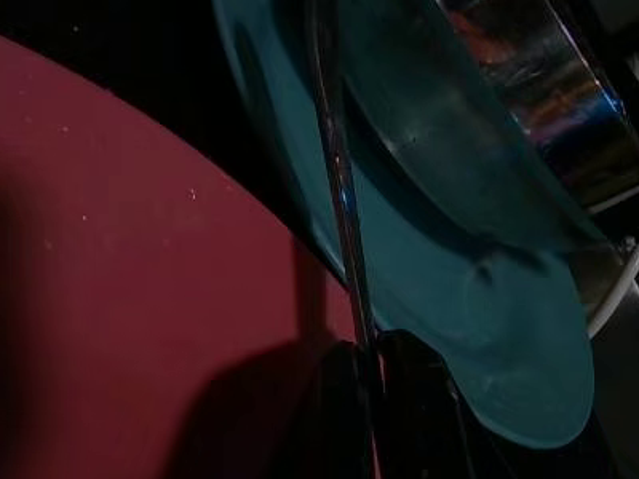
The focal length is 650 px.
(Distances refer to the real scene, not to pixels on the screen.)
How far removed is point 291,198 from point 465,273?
0.09 m

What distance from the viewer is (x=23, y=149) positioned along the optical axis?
96 millimetres

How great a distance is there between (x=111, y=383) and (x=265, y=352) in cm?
3.0

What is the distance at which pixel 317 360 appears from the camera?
0.12 m

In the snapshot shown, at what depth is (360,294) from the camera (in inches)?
4.80

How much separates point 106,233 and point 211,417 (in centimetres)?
3.4

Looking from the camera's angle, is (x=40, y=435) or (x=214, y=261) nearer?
(x=40, y=435)

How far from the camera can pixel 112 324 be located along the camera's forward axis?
9.9 centimetres

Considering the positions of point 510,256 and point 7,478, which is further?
point 510,256

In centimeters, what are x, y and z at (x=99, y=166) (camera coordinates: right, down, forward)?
(-3.6, -1.2, 10.5)

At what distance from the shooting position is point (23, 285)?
0.09 meters

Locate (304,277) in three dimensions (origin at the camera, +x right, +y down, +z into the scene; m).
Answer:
(-0.003, 0.008, 0.128)

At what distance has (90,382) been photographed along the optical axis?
0.304ft

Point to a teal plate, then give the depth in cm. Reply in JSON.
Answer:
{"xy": [504, 302], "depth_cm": 21.8}

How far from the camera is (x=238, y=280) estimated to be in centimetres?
11.8

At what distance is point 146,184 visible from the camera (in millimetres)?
111

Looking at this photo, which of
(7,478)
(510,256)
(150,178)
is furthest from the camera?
(510,256)

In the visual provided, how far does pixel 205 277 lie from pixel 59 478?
42mm
